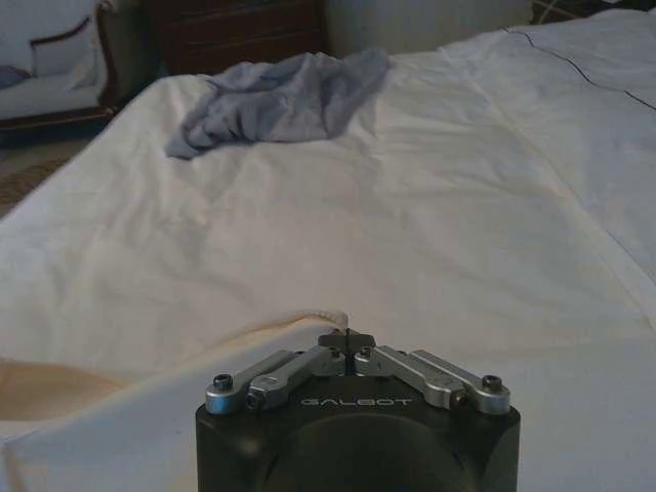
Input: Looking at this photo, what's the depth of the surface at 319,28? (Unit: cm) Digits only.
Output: 258.5
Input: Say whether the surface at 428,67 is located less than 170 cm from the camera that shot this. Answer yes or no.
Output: Yes.
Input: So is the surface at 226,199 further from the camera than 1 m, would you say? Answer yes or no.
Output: No.
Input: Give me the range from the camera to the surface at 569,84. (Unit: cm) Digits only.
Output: 76.7
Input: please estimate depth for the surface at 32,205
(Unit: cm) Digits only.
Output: 81.4
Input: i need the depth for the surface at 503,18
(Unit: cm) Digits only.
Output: 293.8
